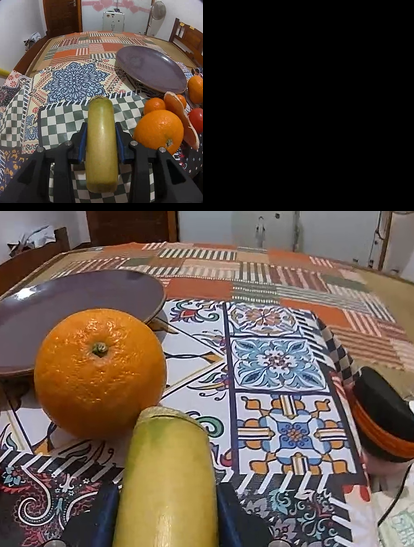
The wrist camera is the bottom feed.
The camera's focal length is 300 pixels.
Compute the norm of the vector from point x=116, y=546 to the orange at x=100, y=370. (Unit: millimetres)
72 mm.

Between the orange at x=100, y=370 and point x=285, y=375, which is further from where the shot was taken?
Point x=285, y=375.

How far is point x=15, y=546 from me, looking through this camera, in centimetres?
9.7 cm.

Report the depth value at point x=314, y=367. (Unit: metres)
0.211 m.

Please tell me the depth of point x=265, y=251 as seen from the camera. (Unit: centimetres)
115.5 cm.

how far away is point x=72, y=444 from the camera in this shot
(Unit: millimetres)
147 mm.

